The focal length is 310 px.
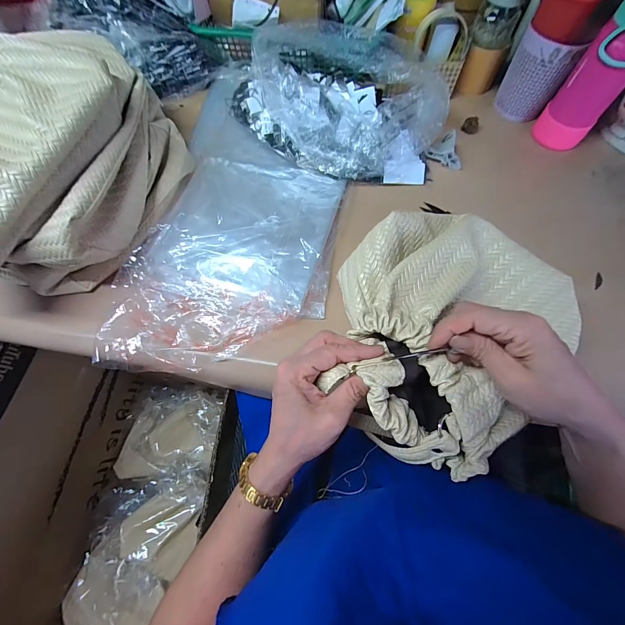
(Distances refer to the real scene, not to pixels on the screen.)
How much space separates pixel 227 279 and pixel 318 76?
381 mm

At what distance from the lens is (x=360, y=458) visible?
367mm

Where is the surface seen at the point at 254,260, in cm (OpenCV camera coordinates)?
(-8.0, -7.2, 42.6)

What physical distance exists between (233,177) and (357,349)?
37.4 cm

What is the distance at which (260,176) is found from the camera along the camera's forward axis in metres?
0.494

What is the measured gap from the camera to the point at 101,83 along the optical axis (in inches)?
13.79

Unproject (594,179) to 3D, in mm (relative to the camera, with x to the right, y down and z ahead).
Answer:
(469, -222, 516)

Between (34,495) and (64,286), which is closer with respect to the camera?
(64,286)

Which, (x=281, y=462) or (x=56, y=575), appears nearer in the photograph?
(x=281, y=462)

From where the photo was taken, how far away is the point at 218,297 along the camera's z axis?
413 millimetres

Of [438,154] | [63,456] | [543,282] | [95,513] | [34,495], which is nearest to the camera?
[543,282]

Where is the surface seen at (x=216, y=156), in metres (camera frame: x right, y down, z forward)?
(-0.156, -0.253, 0.503)

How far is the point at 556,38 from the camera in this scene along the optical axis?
1.464ft

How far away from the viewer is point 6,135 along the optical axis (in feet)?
1.164

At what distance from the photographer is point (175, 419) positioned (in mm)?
837

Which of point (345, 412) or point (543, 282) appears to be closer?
point (345, 412)

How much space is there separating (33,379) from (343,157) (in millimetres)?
709

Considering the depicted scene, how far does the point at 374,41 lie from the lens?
1.557 feet

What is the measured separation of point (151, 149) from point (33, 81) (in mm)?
130

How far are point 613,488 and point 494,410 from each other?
3.83 inches

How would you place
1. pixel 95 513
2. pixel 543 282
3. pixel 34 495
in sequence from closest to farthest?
pixel 543 282 → pixel 34 495 → pixel 95 513

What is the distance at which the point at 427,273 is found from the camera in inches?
12.27

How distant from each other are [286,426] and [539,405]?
0.618 feet
